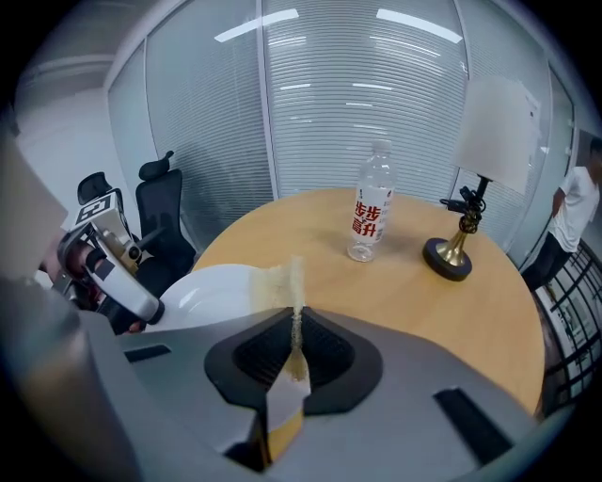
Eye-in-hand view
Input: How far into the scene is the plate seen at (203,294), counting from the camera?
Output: 205 millimeters.
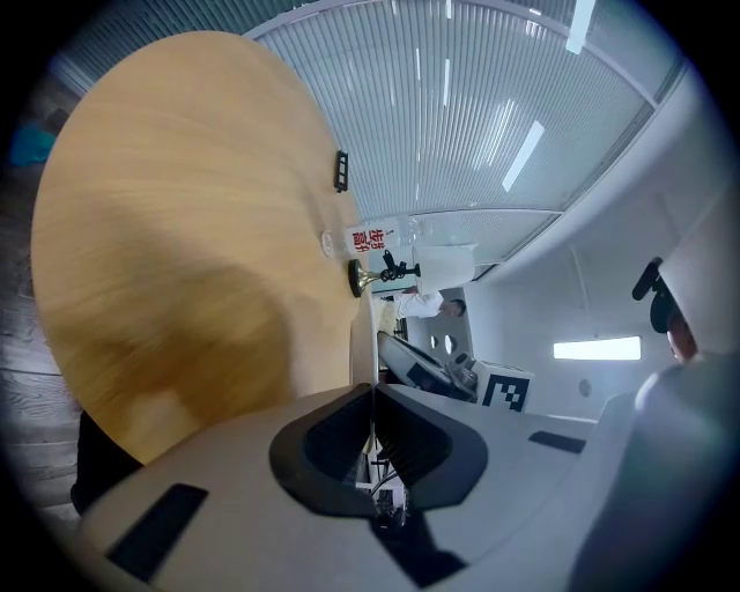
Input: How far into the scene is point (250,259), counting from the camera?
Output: 161 millimeters.
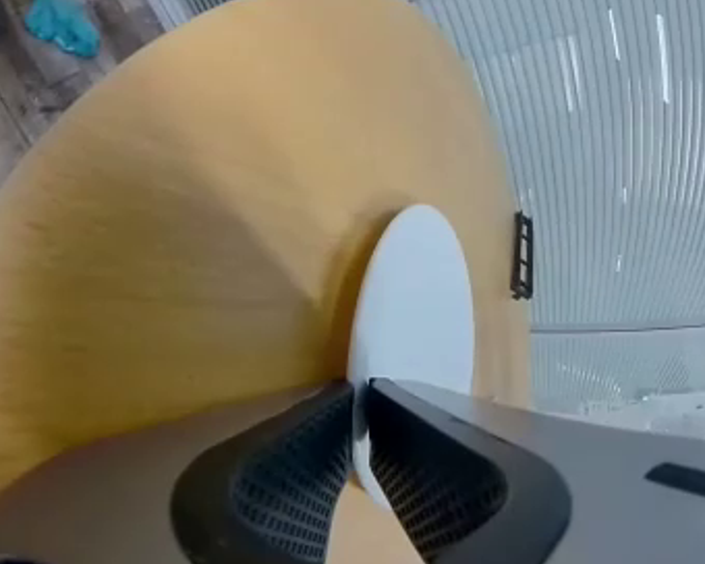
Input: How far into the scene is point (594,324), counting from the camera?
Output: 873 millimeters.
